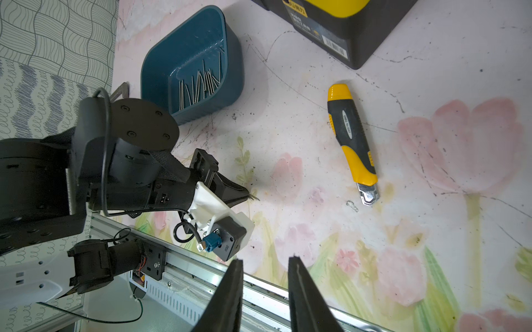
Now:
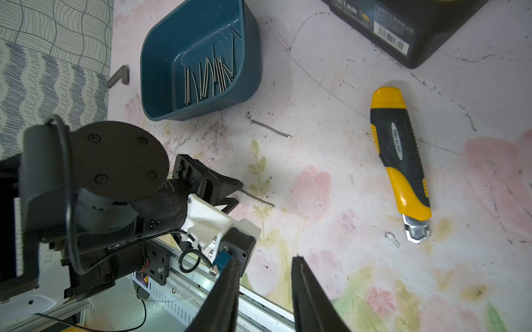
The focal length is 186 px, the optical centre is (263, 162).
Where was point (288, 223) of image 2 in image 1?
[270, 205]
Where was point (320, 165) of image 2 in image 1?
[293, 152]
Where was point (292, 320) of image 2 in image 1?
[278, 293]
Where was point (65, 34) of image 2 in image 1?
[72, 58]
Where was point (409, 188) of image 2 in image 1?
[358, 160]
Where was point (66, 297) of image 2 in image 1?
[71, 285]
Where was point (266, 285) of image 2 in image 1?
[253, 263]
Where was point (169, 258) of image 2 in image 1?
[165, 253]
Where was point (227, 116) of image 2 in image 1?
[216, 118]
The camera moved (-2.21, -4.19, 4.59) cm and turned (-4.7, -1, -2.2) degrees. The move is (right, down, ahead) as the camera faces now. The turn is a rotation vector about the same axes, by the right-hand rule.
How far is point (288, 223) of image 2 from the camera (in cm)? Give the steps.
In image 1: (270, 205)
Lens distortion: small
With the camera's turn undone = (270, 205) rotated by (4.7, 1, 2.2) degrees = (272, 190)
Disparity in y = 190 - 223 = -33 px
Pixels from centre = 190 - 162 = 28 px
Depth = (focal length · move down - pixels from centre · move ahead) / disparity = (186 · (-4.19) - 28 · 4.59) / (-33) = (-779.34 - 128.52) / (-33) = -907.86 / (-33) = 27.5 cm
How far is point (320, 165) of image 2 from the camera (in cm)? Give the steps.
In image 1: (293, 152)
Lens distortion: small
With the camera's turn undone = (293, 152) rotated by (4.7, 1, 2.2) degrees = (297, 138)
Disparity in y = 138 - 165 = -27 px
Pixels from centre = 138 - 162 = -24 px
Depth = (focal length · move down - pixels from centre · move ahead) / disparity = (186 · (-4.19) - (-24) · 4.59) / (-27) = (-779.34 - (-110.16)) / (-27) = -669.18 / (-27) = 24.8 cm
